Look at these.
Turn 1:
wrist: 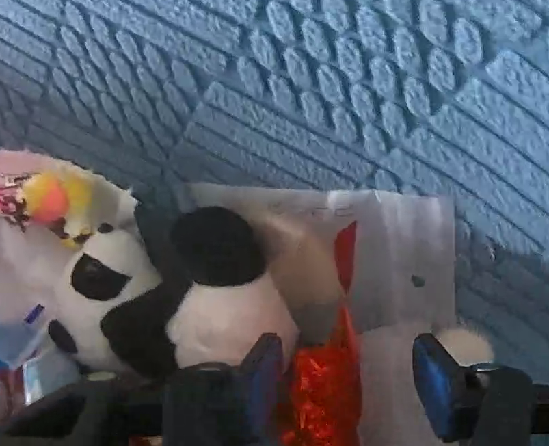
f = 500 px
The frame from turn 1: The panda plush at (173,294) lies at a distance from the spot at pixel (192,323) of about 1.6 cm.
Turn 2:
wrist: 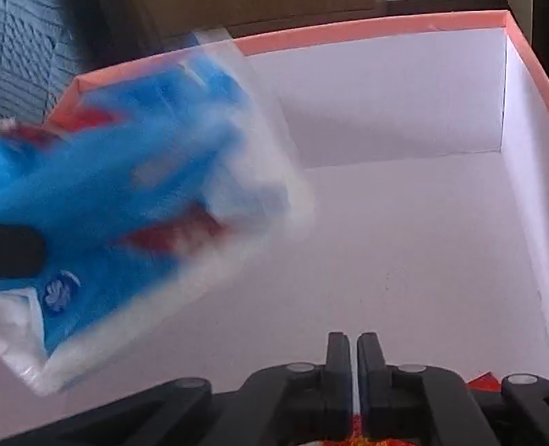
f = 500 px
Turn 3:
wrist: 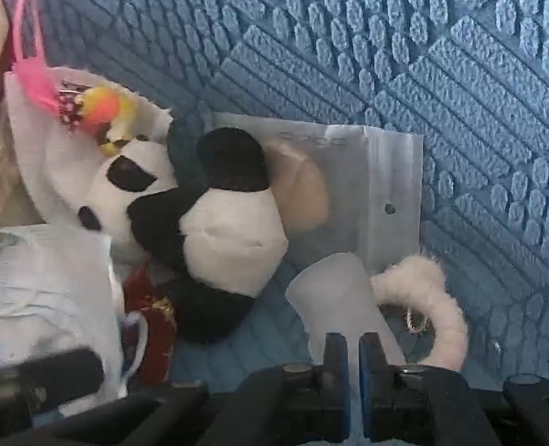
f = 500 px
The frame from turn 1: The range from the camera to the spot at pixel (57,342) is 19.7 cm.
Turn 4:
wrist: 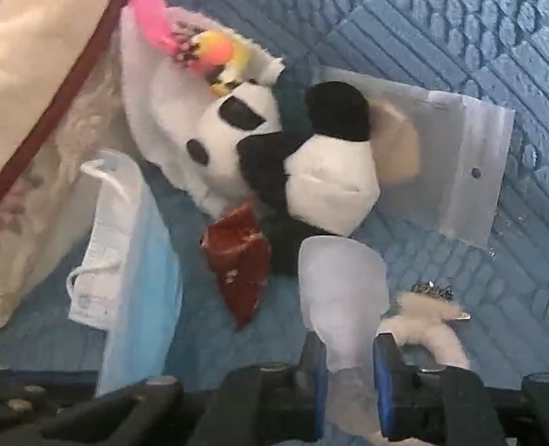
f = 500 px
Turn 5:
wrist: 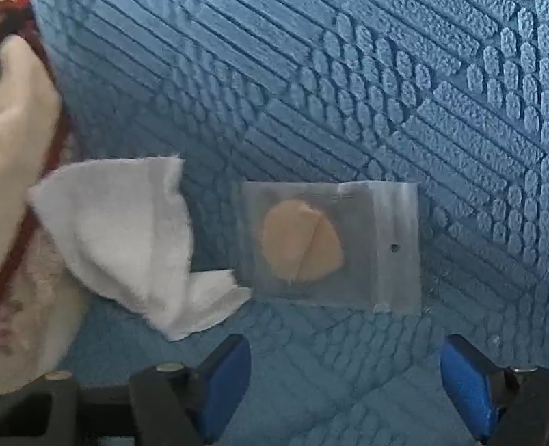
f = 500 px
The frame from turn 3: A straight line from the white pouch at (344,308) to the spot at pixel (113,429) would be 14.6 cm long.
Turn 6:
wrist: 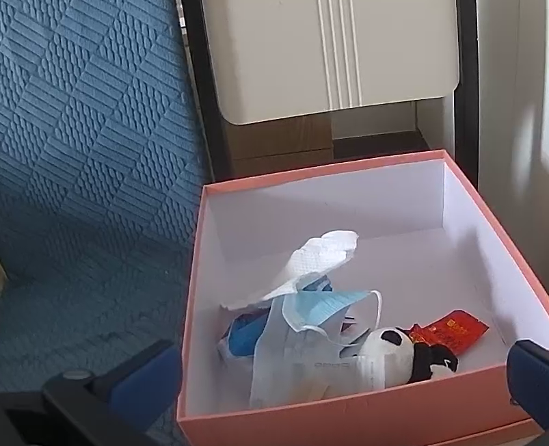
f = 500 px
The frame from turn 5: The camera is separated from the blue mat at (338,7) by 21.9 cm.
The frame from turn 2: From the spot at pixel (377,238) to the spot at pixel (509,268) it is 9.1 cm.
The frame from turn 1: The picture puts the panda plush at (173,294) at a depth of 20.0 cm.
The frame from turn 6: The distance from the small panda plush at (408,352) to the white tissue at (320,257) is 12.9 cm.
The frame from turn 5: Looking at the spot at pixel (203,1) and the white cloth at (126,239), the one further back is the white cloth at (126,239).
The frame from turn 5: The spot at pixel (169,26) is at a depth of 26.3 cm.
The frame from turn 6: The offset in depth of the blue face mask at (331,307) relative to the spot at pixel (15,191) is -20.8 cm.
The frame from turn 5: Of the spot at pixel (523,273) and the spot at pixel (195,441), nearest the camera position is the spot at pixel (195,441).
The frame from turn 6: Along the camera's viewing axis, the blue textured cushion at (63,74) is 58.0 cm out.
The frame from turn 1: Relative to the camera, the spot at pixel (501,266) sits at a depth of 16.7 cm.
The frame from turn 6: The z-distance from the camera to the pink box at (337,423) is 34.8 cm.
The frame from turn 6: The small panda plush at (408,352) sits 41.5 cm from the camera.
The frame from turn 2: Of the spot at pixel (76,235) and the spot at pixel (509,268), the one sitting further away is the spot at pixel (509,268).
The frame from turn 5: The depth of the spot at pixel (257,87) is 26.7 cm.
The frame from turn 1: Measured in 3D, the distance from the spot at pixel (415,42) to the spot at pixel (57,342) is 17.9 cm.
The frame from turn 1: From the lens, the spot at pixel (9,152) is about 21.1 cm away.
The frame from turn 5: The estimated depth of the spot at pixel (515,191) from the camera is 23.4 cm.
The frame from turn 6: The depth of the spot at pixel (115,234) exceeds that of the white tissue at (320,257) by 20.8 cm.
